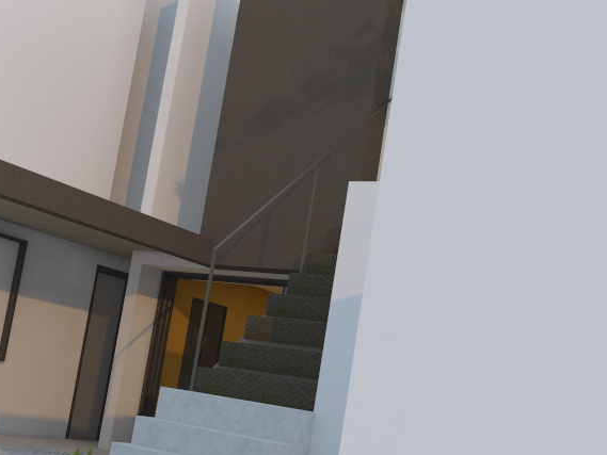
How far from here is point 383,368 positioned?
4.25ft

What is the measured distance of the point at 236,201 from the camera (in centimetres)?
936

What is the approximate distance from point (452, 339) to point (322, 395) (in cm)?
475

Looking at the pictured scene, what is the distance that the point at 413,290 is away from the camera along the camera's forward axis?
1.30m

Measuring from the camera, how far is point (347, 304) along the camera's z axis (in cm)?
598

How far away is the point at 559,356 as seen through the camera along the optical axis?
3.86 feet

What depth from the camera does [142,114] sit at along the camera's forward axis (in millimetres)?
11907

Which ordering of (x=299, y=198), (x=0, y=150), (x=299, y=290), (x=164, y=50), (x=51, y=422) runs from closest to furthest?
1. (x=299, y=290)
2. (x=299, y=198)
3. (x=0, y=150)
4. (x=51, y=422)
5. (x=164, y=50)

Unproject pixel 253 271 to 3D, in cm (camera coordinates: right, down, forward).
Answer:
(-50, 44, 936)

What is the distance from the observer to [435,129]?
4.41ft

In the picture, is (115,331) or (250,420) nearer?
(250,420)

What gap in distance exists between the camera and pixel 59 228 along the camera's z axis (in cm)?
957

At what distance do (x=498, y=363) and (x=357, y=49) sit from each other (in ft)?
26.4

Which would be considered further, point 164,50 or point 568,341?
point 164,50

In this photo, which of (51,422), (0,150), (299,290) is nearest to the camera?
(299,290)

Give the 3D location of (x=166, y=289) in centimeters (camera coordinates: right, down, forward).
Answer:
(-154, 70, 1054)

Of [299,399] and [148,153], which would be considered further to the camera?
[148,153]

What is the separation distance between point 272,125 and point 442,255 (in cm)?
814

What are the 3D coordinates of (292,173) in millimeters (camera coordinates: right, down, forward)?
(-106, -519, 9087)

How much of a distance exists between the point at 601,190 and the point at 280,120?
8.19 metres

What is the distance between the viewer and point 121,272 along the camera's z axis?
11182mm

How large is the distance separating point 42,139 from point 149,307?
7.10 ft

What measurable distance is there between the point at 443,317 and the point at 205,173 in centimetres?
998
